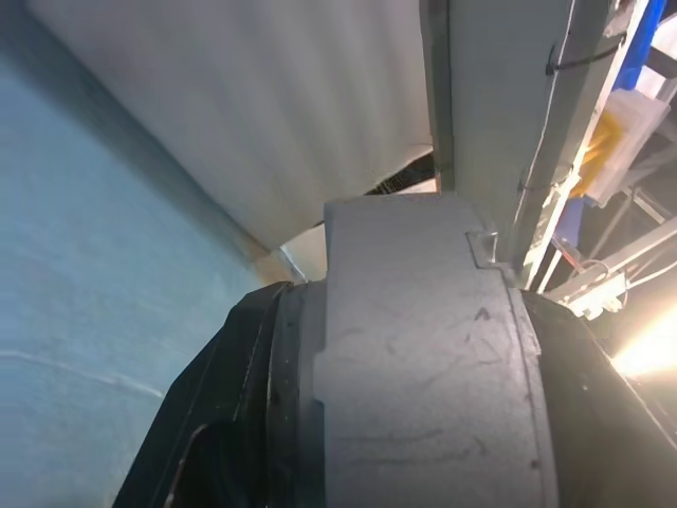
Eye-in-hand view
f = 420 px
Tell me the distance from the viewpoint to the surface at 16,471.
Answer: roughly 16 cm
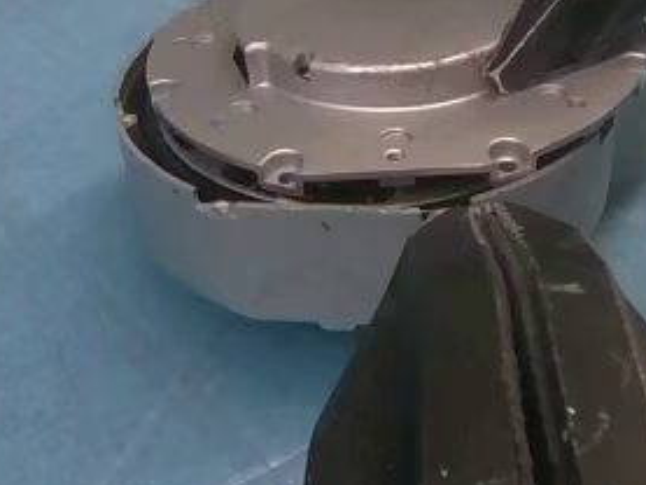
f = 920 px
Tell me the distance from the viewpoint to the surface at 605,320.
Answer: roughly 7 cm
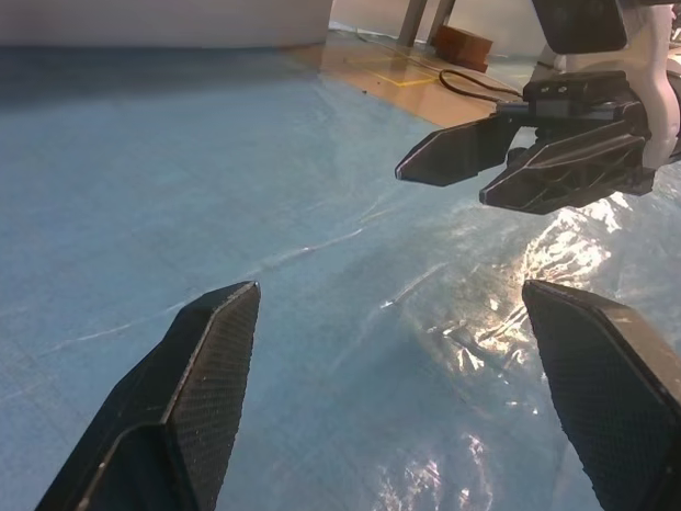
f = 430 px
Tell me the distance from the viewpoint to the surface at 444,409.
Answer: roughly 20 cm
